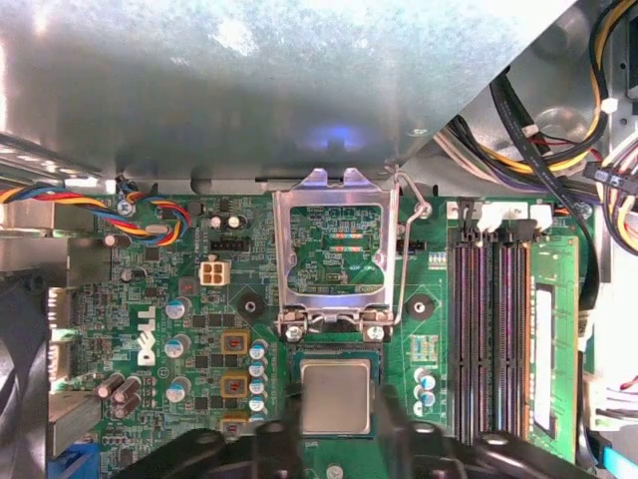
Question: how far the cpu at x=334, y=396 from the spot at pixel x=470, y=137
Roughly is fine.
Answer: about 123 mm

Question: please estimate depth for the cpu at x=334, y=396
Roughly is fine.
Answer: about 170 mm

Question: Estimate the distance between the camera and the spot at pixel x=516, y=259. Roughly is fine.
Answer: about 172 mm

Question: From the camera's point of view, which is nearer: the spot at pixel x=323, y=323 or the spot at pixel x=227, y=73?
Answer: the spot at pixel x=227, y=73

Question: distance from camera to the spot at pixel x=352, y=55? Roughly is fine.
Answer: about 67 mm

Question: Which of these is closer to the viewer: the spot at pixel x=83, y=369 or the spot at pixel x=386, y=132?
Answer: the spot at pixel x=386, y=132

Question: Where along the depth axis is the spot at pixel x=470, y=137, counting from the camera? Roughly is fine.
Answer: about 161 mm

